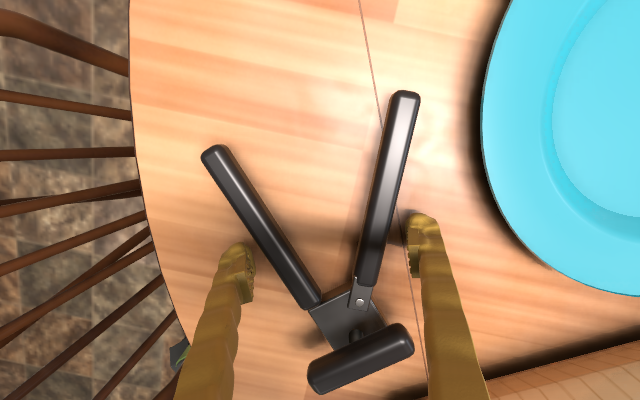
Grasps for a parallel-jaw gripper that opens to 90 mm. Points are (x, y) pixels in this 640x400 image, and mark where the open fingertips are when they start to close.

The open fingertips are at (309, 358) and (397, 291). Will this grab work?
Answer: Yes

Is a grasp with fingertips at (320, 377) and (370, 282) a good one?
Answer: No

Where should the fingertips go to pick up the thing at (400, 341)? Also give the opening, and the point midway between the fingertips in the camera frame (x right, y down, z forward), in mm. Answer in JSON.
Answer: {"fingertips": [[304, 360], [417, 310]], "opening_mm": 87, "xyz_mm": [27, 93, 181]}

